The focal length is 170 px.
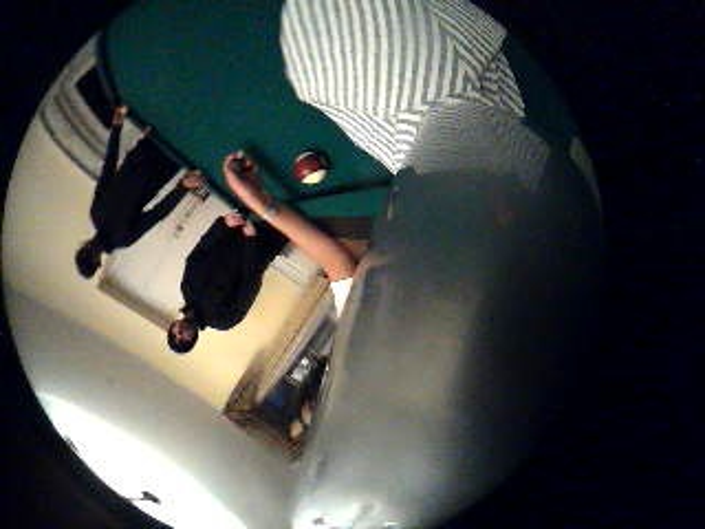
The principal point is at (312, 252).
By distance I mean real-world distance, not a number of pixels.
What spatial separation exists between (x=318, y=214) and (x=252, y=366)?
9.111 ft

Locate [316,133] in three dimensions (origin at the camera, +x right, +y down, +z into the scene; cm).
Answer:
(0.6, -19.3, 23.9)

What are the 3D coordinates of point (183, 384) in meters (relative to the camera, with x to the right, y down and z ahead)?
(-2.104, 2.162, 1.867)

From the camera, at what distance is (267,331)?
2.36 metres

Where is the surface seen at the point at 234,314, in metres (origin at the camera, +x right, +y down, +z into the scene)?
(-0.451, 0.355, 0.901)

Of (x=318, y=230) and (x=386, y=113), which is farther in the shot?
(x=318, y=230)

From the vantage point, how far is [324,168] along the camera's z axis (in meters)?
0.28

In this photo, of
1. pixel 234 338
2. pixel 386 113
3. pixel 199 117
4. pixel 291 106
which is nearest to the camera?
pixel 386 113

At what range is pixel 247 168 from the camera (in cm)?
38.3

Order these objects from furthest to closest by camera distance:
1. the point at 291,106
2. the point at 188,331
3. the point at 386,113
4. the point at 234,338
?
1. the point at 234,338
2. the point at 188,331
3. the point at 291,106
4. the point at 386,113

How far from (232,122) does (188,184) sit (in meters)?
0.58

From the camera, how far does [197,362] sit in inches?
77.90

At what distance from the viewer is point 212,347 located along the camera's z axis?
2069 millimetres

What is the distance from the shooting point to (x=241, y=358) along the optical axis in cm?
223.1

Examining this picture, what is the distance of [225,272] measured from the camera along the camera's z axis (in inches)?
34.59

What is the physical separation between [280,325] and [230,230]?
189.8 cm

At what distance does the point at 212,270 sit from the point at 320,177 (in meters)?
0.86

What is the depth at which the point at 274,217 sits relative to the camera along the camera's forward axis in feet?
1.35

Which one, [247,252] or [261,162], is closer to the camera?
[261,162]

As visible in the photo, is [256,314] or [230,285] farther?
[256,314]

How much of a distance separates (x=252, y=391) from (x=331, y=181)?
2.96 meters

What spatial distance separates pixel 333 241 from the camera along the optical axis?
478mm

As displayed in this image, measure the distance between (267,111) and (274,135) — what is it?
0.05 meters
